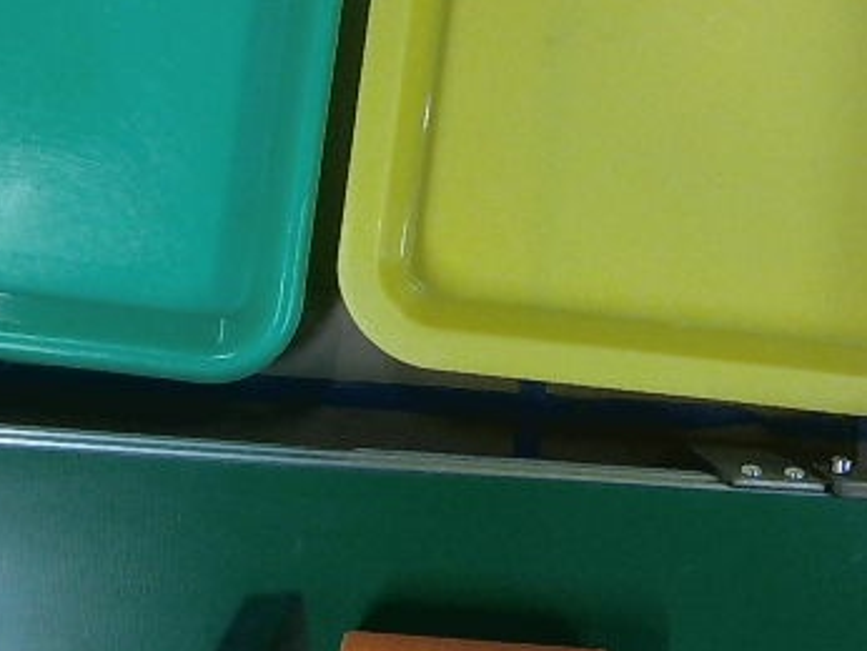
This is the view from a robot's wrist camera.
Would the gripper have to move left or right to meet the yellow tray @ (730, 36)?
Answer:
right
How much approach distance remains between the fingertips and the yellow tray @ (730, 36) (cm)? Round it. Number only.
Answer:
30
